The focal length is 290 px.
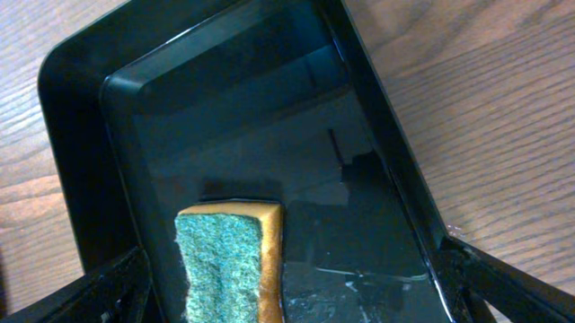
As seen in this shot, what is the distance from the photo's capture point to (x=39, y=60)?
0.238 m

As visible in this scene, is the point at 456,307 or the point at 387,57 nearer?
the point at 456,307

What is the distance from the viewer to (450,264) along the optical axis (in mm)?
81

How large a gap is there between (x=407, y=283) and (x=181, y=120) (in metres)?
0.172

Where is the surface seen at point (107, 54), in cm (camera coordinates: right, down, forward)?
(-12.0, -7.1, 19.5)

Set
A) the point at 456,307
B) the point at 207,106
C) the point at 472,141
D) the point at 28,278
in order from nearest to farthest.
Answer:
the point at 456,307 < the point at 472,141 < the point at 207,106 < the point at 28,278

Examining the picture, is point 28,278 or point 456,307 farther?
point 28,278

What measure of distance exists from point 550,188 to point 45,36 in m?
0.362

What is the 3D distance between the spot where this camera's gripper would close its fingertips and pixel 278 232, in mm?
75

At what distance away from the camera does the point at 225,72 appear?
0.192 m

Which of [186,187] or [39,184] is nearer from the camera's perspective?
[186,187]

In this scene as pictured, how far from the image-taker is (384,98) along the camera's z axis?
0.411ft

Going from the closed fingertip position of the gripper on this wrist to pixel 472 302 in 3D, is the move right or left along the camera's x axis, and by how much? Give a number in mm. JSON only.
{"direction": "right", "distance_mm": 46}

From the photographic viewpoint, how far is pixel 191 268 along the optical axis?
0.159 metres

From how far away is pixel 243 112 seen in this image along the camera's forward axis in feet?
0.616

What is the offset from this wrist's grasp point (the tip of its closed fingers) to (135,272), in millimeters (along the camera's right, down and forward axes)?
(-46, 0, -5)

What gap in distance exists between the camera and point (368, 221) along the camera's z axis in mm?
165

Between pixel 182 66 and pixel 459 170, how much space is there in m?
0.185

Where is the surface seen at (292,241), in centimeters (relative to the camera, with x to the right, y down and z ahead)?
(0.5, 4.9, 17.6)

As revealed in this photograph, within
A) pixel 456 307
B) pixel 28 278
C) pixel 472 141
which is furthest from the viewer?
pixel 28 278

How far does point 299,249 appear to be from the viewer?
0.573ft

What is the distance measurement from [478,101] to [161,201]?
0.669 feet

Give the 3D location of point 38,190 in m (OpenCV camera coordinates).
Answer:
(-0.199, 0.025, 0.233)

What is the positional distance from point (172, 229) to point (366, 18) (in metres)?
0.183

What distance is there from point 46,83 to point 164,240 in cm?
12.4

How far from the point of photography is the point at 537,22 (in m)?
0.150

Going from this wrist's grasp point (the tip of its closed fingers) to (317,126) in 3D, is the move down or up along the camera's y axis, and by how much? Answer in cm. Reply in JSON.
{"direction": "up", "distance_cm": 5.5}
